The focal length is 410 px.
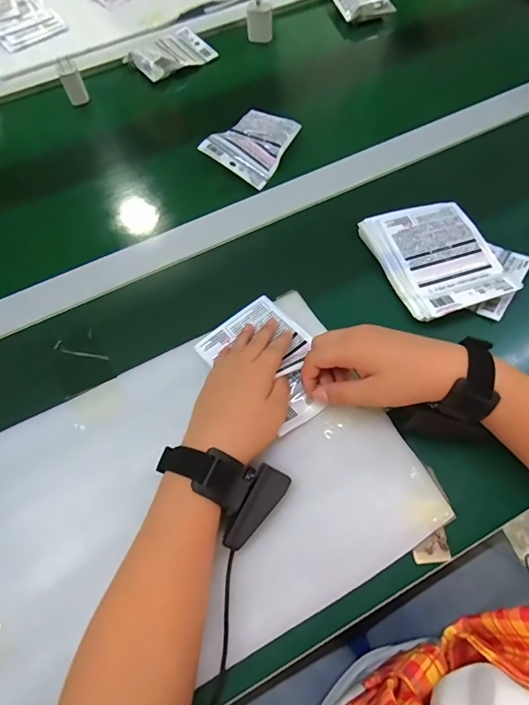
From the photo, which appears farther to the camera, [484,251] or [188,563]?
[484,251]

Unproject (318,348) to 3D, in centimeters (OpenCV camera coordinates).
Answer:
(4.9, -0.4, 37.6)

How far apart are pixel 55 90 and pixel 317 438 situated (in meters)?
0.671

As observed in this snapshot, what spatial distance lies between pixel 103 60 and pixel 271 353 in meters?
0.614

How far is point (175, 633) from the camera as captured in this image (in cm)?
29.7

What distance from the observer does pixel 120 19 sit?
0.730 metres

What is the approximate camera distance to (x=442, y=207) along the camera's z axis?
0.487m

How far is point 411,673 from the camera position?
32.4 centimetres

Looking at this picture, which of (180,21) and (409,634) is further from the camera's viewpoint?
(180,21)

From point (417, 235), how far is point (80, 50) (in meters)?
0.629

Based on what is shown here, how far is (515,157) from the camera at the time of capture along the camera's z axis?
616 mm

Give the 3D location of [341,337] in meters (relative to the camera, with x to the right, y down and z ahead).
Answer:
(0.069, -0.014, 0.371)

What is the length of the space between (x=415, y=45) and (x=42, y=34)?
4.631 ft

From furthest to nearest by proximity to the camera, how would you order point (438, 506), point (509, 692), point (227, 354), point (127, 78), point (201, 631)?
point (127, 78) > point (227, 354) > point (438, 506) > point (201, 631) > point (509, 692)

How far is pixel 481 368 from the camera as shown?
1.072ft

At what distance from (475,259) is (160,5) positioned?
2.405 ft

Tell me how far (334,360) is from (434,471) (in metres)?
0.133

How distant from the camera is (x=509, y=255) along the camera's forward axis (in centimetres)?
47.2

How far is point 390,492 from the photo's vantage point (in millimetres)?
357

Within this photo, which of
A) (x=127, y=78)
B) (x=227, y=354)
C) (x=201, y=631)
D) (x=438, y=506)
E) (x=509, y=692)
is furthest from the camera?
(x=127, y=78)

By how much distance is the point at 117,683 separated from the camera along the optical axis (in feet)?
0.869

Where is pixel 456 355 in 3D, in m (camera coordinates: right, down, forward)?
(0.157, 0.002, 0.339)

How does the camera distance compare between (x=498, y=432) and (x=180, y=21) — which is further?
(x=180, y=21)
